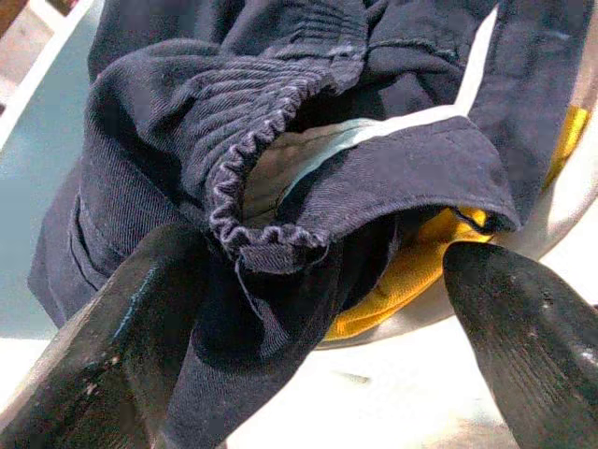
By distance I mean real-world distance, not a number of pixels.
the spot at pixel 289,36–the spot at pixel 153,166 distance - 8 cm
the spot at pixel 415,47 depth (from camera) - 15 cm
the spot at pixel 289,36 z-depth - 15 cm
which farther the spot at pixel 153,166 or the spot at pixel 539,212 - the spot at pixel 539,212
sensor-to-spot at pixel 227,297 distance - 10 cm
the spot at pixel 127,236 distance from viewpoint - 11 cm
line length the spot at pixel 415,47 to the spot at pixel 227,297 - 12 cm
